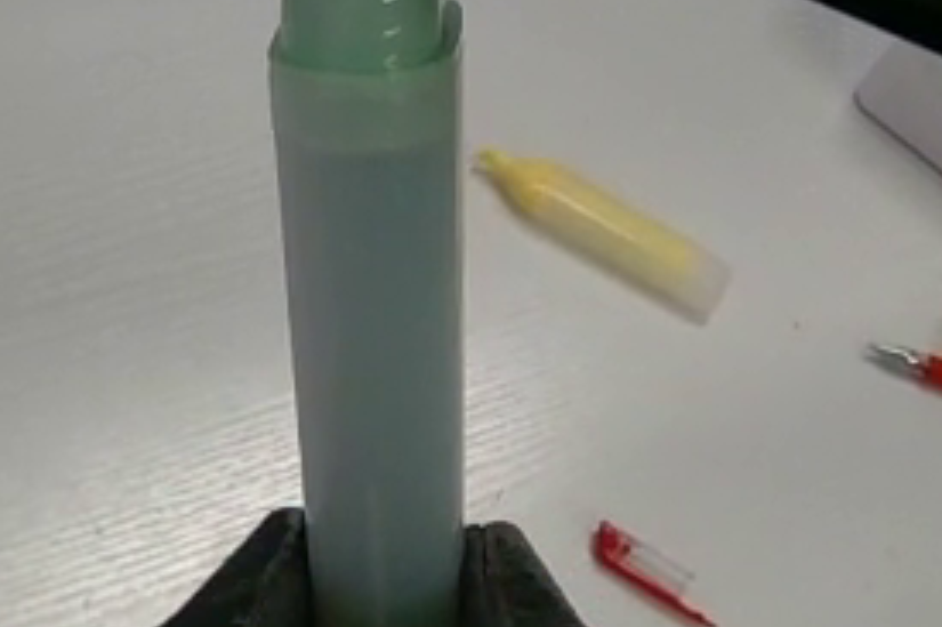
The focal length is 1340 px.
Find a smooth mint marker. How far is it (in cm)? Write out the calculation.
Location: (364, 310)
Edges: (291, 315), (462, 314)
Apparent size = √((462 - 291)² + (315 - 314)²) = 171 px
Physical size ≈ 1.4 cm
Depth = focal length × physical size / apparent size = 1340 × 1.4 / 171 = 11.0 cm
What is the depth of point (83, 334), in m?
0.419
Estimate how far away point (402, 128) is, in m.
0.095
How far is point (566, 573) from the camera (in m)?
0.434
